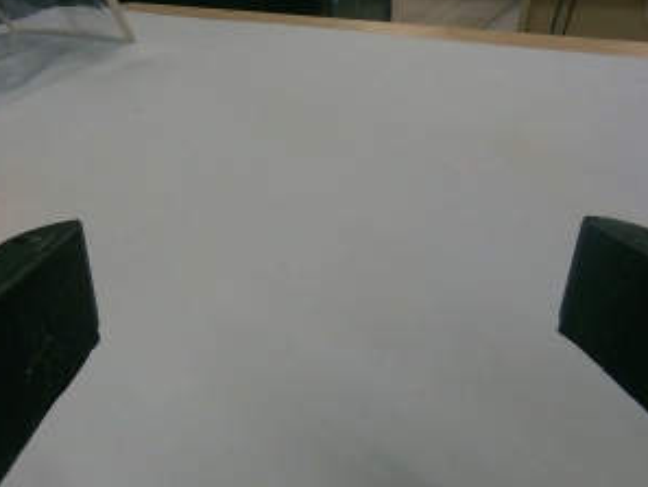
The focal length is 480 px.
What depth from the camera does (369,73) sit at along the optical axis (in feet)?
1.206

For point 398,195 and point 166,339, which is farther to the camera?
point 398,195

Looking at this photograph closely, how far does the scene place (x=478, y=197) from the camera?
234 mm

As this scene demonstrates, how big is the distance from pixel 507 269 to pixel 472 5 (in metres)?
3.120

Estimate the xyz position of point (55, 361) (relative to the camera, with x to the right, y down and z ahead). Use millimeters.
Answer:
(-42, 19, 72)

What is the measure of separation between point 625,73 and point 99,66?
16.78 inches

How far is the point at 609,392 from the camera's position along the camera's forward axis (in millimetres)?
151

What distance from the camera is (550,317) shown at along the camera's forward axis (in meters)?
0.174

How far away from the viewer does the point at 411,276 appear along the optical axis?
0.640 feet

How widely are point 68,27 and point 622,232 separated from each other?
610mm

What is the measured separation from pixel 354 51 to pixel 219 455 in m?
0.356

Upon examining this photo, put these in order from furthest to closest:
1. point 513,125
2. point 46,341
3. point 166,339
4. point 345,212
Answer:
point 513,125
point 345,212
point 166,339
point 46,341

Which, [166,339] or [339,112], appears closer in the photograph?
[166,339]

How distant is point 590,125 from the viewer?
0.277m

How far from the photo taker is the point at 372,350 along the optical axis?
6.61 inches

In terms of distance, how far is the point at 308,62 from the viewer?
39.5 cm

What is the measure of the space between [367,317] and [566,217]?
106 millimetres

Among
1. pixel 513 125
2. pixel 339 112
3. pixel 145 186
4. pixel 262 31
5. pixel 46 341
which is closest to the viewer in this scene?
pixel 46 341

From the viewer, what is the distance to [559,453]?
0.450 feet

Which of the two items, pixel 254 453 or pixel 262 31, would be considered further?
pixel 262 31

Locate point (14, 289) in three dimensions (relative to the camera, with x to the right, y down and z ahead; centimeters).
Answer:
(-4.3, 0.6, 6.3)

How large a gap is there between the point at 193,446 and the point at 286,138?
199mm

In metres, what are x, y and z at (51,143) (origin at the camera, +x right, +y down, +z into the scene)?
(-0.189, -0.070, 0.316)
